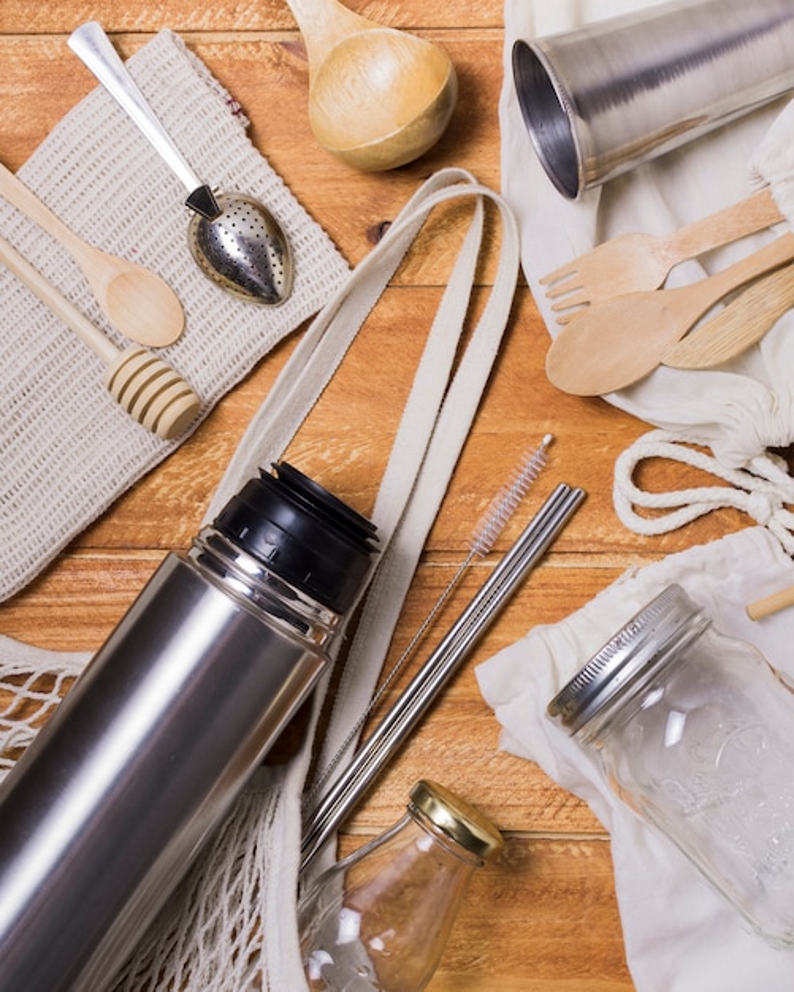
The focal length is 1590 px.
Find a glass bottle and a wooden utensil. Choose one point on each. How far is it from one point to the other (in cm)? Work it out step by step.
Glass bottle: at (395, 897), depth ≈ 65.8 cm
Wooden utensil: at (652, 254), depth ≈ 67.9 cm
Difference across the image ≈ 29.0 cm
Depth difference = 67.9 − 65.8 = 2.1 cm
Total distance = √(difference across the image² + depth difference²) = √(29.0² + 2.1²) = 29.1 cm
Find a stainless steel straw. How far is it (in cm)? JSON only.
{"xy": [438, 671], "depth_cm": 68.5}
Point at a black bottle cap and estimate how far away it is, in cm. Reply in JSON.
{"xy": [301, 534], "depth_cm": 61.3}
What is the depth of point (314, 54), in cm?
69.3
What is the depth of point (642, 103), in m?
0.65
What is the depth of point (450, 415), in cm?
69.9
